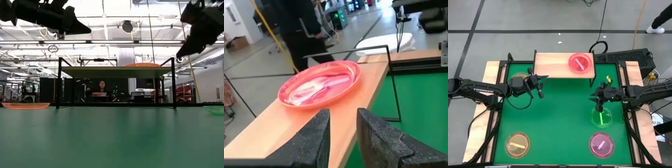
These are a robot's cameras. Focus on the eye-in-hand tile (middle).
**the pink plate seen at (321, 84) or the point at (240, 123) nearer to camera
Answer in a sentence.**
Between the pink plate seen at (321, 84) and the point at (240, 123), the one closer to the camera is the pink plate seen at (321, 84).

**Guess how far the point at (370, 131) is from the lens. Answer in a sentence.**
In camera coordinates, the point at (370, 131) has a depth of 0.08m.

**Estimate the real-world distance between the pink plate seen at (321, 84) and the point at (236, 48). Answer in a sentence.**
The pink plate seen at (321, 84) and the point at (236, 48) sit about 6.40m from each other.

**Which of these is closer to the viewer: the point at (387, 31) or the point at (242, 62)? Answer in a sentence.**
Of the point at (387, 31) and the point at (242, 62), the camera is closer to the point at (387, 31).

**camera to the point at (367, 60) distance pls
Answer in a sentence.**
The z-distance from the camera to the point at (367, 60) is 0.78m.

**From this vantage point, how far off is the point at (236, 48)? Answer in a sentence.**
The z-distance from the camera to the point at (236, 48) is 5.91m.

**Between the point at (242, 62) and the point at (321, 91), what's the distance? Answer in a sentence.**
The point at (321, 91) lies at a distance from the point at (242, 62) of about 5.07m.

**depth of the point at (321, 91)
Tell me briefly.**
The point at (321, 91) is at a depth of 0.34m.

